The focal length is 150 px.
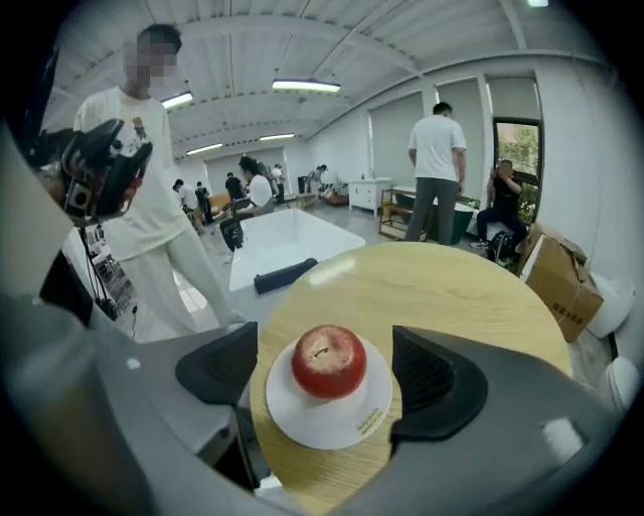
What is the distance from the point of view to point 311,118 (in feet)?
12.33

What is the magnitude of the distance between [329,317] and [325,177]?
561.6cm

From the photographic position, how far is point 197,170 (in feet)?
14.63

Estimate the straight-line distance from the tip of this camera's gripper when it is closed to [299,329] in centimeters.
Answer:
16.4

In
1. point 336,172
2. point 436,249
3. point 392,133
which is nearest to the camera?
point 436,249

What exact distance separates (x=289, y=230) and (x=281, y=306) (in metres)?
1.84

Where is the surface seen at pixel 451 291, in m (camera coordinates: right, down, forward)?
(0.259, 0.080, 0.243)

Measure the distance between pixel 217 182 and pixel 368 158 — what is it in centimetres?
548.9

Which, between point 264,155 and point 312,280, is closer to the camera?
point 312,280

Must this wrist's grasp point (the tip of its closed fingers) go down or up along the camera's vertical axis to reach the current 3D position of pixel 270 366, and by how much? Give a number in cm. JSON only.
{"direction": "down", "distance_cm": 12.1}

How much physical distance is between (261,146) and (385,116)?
4608 mm

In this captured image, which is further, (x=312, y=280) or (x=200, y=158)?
(x=200, y=158)

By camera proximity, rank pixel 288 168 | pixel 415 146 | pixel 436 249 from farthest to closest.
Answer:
1. pixel 288 168
2. pixel 415 146
3. pixel 436 249

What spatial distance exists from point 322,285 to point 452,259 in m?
0.34

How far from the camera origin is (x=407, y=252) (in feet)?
1.27

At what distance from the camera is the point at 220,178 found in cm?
493.2

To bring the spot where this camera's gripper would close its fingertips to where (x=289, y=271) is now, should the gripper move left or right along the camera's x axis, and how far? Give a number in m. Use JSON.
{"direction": "left", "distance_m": 0.133}

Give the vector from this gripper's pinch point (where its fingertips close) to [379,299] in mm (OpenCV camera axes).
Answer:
(118, 39, 166)

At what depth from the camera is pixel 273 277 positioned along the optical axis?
615 millimetres

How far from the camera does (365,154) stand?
335.6cm

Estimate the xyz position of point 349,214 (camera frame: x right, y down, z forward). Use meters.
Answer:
(0.675, -0.914, 3.594)

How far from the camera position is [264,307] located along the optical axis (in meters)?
0.64

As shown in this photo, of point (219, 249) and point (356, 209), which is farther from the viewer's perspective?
point (356, 209)

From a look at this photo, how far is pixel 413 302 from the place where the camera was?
24.9cm

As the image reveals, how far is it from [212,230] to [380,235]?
4.74 m

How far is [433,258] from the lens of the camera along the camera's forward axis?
343 mm

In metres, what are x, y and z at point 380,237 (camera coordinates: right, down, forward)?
(0.921, -0.224, 2.270)
